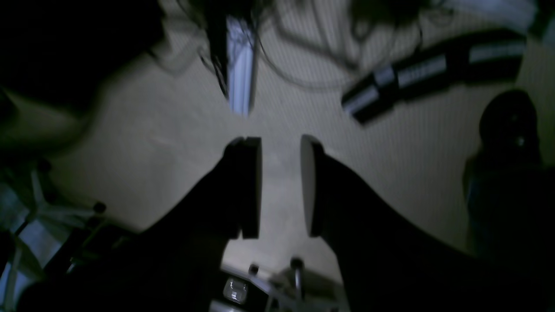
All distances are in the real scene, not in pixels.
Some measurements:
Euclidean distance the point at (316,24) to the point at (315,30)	0.2 in
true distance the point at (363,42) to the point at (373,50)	0.4 in
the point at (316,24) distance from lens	8.4 in
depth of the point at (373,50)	8.5 in
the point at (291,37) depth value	8.9 in
